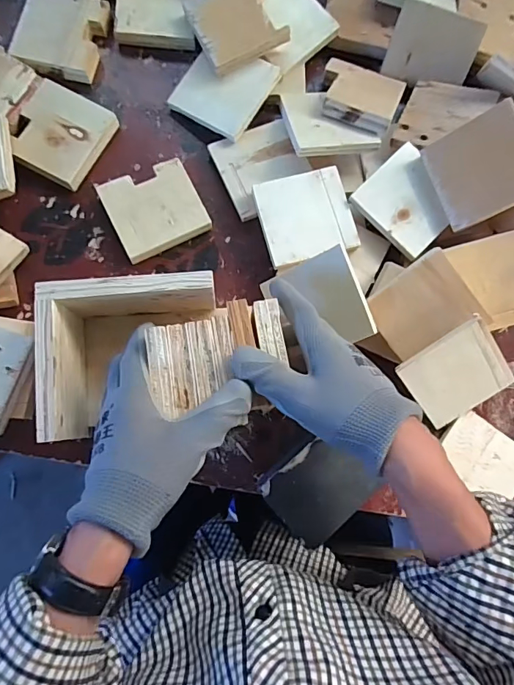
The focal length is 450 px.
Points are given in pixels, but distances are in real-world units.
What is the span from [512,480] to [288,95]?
1.516 feet

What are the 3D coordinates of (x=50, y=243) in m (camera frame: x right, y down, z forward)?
(-0.212, -0.102, 0.464)

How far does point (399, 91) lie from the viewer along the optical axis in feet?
1.591

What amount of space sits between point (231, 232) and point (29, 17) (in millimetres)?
323

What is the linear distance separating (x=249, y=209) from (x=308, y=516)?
305mm

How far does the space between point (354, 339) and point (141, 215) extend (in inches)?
9.69

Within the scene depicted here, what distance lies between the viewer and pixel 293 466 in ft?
1.357

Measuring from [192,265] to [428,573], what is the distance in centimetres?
34.5

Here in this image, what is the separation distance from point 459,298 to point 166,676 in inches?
15.04

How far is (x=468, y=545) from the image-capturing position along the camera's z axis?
29.5cm

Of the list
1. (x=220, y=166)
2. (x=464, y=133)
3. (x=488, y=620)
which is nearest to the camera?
(x=488, y=620)

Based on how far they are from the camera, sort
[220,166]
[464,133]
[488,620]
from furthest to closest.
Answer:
[220,166] > [464,133] > [488,620]

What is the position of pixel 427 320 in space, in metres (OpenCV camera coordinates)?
(0.159, -0.021, 0.418)

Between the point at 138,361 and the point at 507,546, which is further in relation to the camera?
the point at 138,361

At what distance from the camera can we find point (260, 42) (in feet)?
1.515

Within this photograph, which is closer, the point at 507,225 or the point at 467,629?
the point at 467,629

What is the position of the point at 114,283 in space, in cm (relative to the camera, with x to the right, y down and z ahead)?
(-11.7, -4.9, 37.2)

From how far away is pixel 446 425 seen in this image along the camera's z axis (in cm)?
45.3

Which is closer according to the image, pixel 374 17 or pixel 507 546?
pixel 507 546

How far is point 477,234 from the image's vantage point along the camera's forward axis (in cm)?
47.4

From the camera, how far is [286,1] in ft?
1.581

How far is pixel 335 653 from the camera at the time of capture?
290mm

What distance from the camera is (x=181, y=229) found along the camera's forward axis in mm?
458
